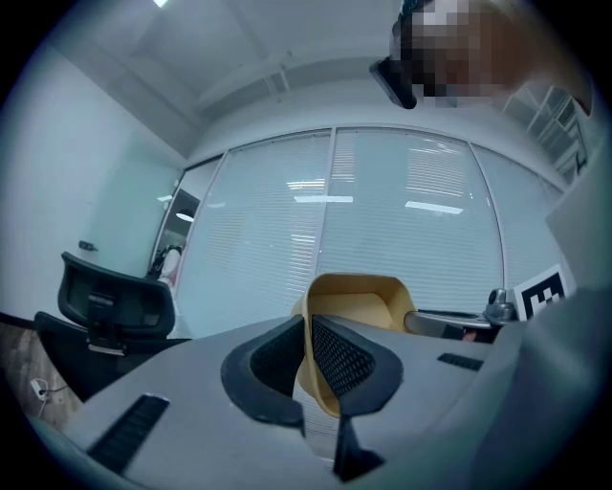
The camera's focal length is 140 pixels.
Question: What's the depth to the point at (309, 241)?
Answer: 73.8 cm

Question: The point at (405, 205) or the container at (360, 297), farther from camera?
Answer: the point at (405, 205)

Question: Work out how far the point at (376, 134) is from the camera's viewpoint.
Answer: 82.8 cm

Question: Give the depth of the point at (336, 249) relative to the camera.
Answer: 69.7 cm

